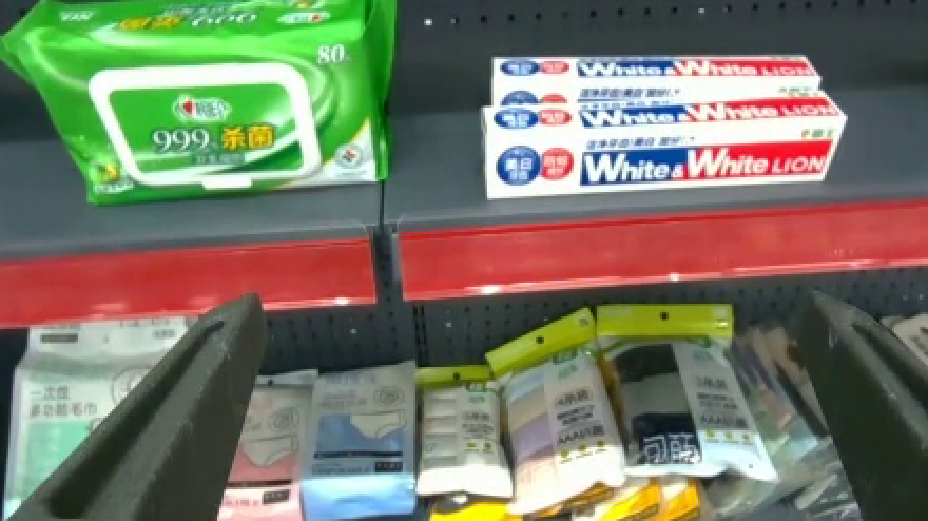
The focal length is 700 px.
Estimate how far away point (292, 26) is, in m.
0.360
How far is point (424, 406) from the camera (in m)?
0.778
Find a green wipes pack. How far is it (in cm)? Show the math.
Pixel: (203, 87)
Endpoints: (46, 103), (387, 85)
Size in the image = √((387 - 46)² + (103 - 85)²) = 341 px
Physical size ≈ 18.1 cm
Distance from the camera = focal length × physical size / size in the image = 700 × 18.1 / 341 = 37.2 cm
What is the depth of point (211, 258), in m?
0.388
